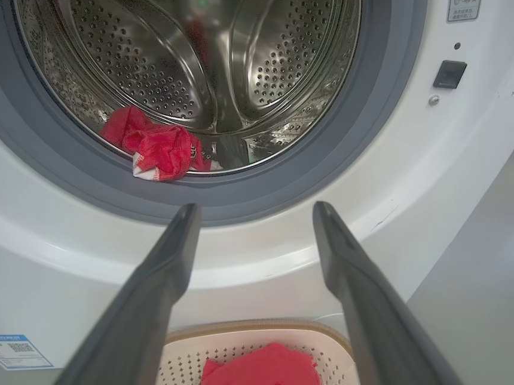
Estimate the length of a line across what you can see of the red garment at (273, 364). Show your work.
Physical span ≈ 15.3 cm
Edges: (205, 364), (314, 364)
Span in pixels = 314 − 205 = 109 px
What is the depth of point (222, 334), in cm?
39.8
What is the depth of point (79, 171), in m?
0.257
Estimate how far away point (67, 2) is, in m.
0.487
